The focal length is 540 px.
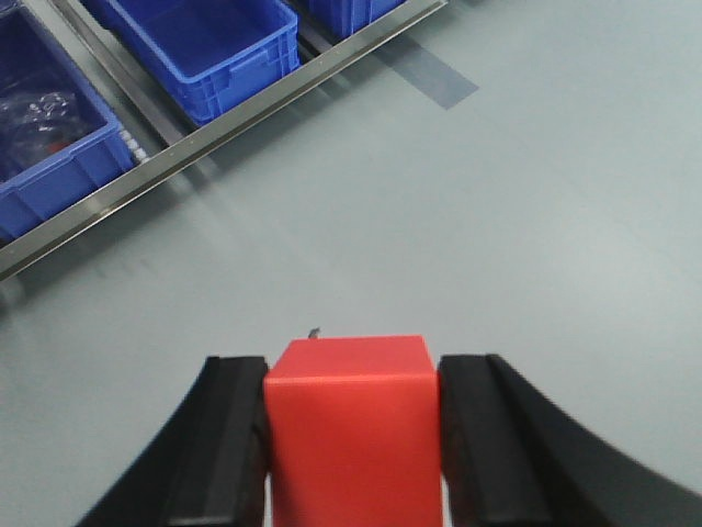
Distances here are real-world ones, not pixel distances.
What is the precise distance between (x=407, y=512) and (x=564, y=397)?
128.5 centimetres

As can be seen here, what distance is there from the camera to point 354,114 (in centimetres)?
158.1

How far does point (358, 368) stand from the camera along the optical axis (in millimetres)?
113

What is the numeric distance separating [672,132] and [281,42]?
106.6 cm

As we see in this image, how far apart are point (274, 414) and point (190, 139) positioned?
54.20 inches

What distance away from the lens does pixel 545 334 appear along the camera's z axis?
46.68 inches

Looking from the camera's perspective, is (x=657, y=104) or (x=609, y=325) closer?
(x=609, y=325)

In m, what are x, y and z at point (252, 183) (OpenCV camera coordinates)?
(-0.263, -0.167, 1.470)

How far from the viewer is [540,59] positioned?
1.617 metres

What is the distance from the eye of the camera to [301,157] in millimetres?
1491

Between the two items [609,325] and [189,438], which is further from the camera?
[609,325]

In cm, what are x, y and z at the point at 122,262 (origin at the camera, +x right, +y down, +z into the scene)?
(-57.4, 4.3, 137.8)

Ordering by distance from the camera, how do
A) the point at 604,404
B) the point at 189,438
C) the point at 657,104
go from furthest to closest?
1. the point at 657,104
2. the point at 604,404
3. the point at 189,438

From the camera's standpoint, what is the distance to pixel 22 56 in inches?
62.84

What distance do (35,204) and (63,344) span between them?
333 mm

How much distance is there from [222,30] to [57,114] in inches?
23.05

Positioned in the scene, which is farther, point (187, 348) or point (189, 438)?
point (187, 348)

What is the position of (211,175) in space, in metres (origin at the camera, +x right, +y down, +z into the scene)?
(-0.382, -0.194, 1.496)

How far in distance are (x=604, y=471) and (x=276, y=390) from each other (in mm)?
61

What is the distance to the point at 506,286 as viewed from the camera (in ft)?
4.109

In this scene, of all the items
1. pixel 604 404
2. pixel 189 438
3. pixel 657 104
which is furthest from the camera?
pixel 657 104

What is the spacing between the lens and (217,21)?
1793mm

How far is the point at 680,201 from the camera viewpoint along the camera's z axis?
137.3cm
